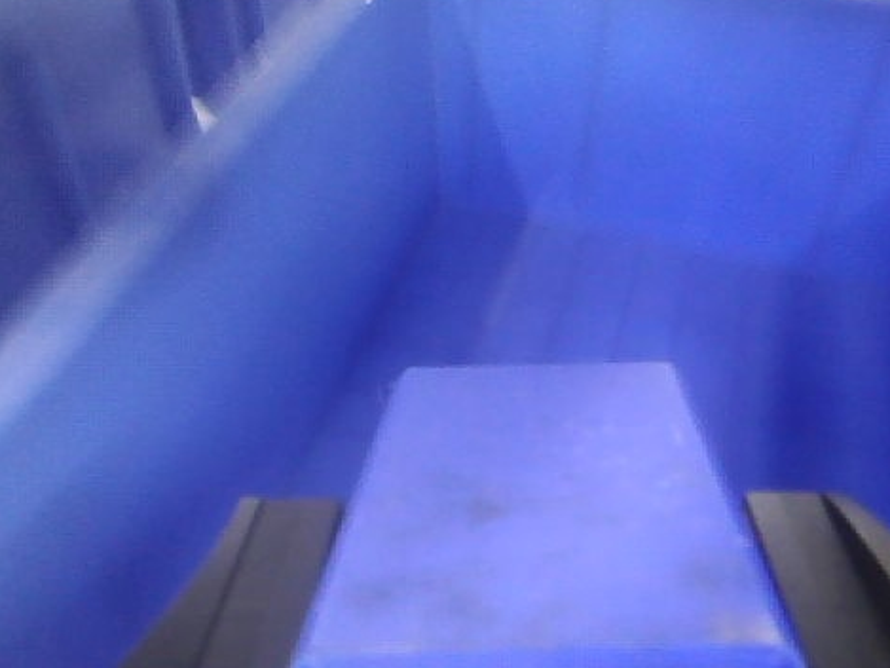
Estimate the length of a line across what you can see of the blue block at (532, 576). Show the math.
True span ≈ 4.0 cm
Opposite edges: (327, 576), (767, 576)
Span in the image = 767 - 327 = 440 px
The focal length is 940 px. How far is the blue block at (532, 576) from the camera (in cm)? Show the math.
Distance from the camera = focal length × true span / span in the image = 940 × 4.0 / 440 = 8.5 cm
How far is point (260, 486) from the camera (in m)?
0.38
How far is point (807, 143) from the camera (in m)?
0.48
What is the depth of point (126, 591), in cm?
29.6
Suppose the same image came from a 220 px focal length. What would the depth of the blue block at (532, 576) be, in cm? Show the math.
Distance from the camera = focal length × true span / span in the image = 220 × 4.0 / 440 = 2.0 cm
